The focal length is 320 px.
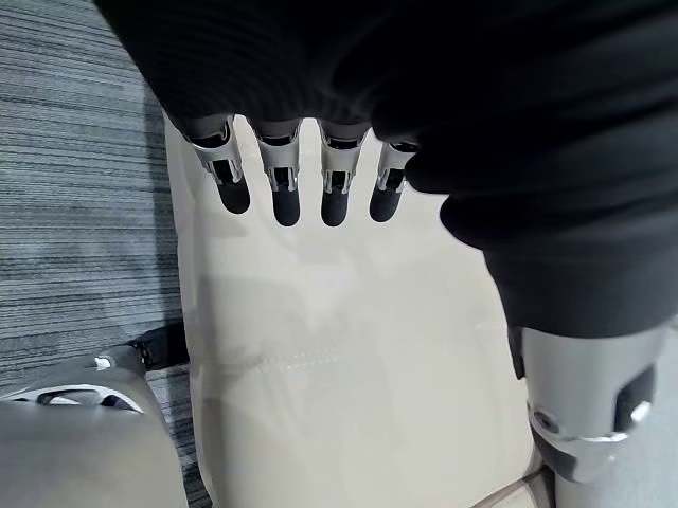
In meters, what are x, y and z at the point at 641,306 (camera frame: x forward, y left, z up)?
(0.061, -0.056, -0.008)

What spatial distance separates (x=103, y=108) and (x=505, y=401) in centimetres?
80.7

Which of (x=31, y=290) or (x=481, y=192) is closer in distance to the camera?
(x=481, y=192)

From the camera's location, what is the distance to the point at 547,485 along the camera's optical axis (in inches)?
16.68

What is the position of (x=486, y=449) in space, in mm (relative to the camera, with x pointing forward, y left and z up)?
(372, -161, -216)

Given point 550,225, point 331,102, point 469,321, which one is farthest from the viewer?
point 469,321

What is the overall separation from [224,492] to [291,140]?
0.267 m

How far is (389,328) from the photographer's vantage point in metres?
0.320

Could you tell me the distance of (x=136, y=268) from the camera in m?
0.576

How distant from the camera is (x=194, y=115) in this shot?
0.087 m

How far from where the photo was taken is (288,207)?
0.541ft

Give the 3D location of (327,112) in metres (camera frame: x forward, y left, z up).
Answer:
(0.083, 0.005, 0.039)

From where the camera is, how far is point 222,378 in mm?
251

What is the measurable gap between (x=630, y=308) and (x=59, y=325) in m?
0.699

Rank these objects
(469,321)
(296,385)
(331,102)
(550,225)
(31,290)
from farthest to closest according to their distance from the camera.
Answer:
(31,290), (469,321), (296,385), (331,102), (550,225)

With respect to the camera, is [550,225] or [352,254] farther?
[352,254]

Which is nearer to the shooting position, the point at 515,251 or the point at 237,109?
the point at 515,251

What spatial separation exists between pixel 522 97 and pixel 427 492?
37.5 cm

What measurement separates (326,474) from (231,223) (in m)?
0.224

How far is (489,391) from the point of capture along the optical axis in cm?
38.7

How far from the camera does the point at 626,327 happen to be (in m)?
0.063

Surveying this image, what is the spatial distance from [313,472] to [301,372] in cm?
8.0

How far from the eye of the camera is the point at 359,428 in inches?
11.39
